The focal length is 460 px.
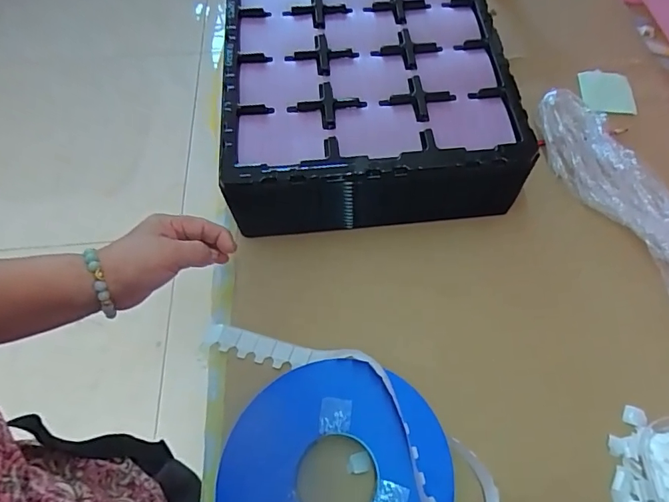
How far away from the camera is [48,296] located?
0.406 m

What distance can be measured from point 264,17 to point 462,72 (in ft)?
0.892

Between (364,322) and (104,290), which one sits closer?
(104,290)

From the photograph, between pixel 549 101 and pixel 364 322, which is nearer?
pixel 549 101

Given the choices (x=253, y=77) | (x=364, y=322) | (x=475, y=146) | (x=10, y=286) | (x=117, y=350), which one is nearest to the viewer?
(x=10, y=286)

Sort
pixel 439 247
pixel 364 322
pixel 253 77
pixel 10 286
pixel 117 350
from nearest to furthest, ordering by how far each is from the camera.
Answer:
pixel 10 286 < pixel 253 77 < pixel 439 247 < pixel 364 322 < pixel 117 350

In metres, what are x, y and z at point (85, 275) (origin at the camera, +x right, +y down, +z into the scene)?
(-0.204, 0.019, 0.410)

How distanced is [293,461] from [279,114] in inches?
14.19

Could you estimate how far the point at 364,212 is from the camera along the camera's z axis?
539 mm

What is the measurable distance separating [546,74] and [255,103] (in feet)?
1.522

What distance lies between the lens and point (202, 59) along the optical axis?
214.8 cm

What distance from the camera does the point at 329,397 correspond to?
1.511 ft

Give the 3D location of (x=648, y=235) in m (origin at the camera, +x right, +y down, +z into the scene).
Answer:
(0.370, -0.019, 0.508)

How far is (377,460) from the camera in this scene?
0.433 meters

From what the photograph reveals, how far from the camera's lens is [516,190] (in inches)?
20.76

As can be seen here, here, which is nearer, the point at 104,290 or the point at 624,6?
the point at 104,290

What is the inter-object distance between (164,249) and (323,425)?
219 millimetres

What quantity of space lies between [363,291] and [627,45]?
1.905ft

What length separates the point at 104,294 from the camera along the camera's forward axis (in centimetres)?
41.3

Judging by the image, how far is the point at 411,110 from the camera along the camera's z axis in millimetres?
524

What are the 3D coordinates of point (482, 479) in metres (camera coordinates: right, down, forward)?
(0.138, 0.208, 0.423)

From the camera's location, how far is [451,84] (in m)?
0.539

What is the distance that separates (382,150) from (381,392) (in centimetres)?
25.1
